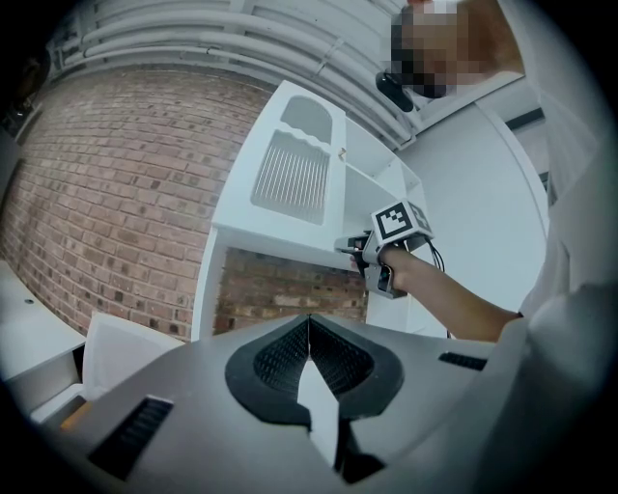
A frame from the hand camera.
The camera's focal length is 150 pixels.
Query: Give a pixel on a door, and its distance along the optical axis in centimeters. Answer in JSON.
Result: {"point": [291, 175], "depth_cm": 34}
